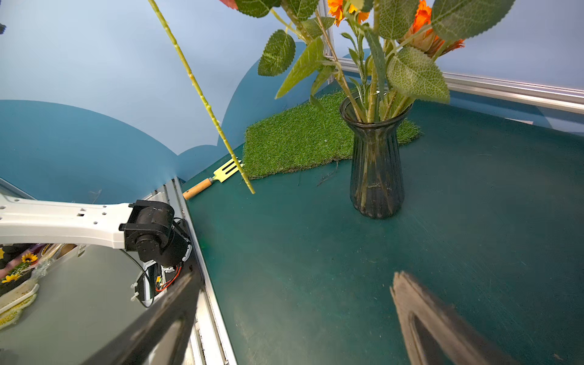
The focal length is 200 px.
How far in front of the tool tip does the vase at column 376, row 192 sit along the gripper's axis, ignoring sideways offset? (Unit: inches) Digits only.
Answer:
10.1
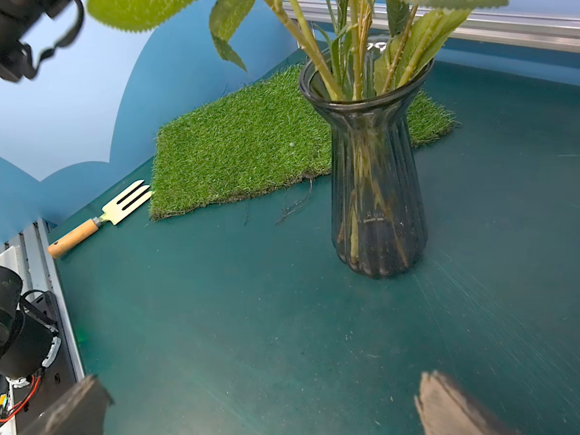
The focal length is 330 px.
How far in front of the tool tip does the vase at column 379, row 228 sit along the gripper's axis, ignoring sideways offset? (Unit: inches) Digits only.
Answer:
9.0
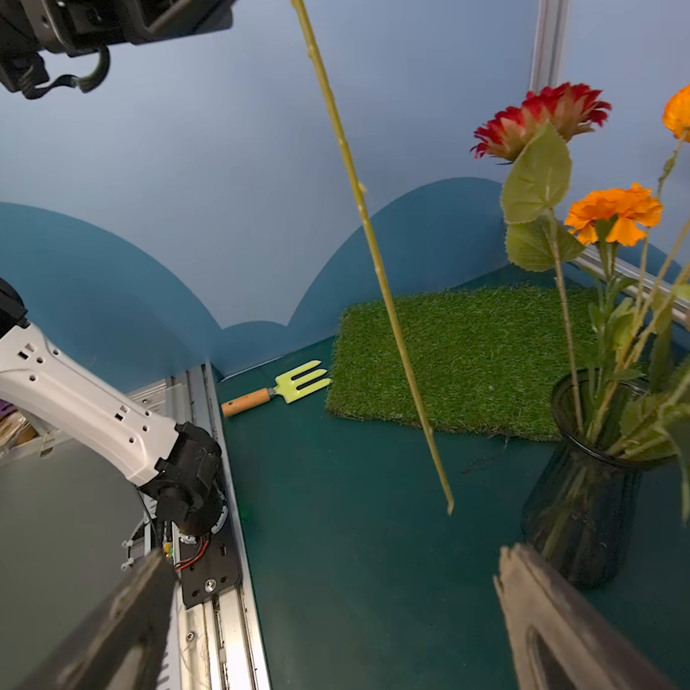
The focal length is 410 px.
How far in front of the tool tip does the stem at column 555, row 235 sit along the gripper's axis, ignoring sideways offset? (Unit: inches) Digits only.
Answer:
12.1
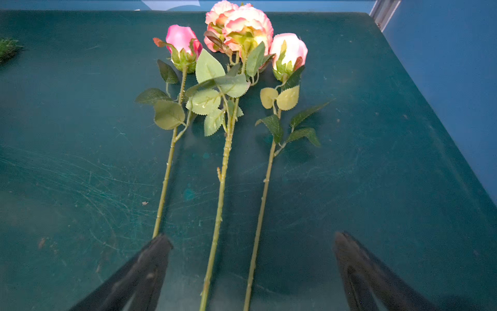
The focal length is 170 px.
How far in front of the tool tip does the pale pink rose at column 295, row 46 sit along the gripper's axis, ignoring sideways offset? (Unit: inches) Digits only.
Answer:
8.7
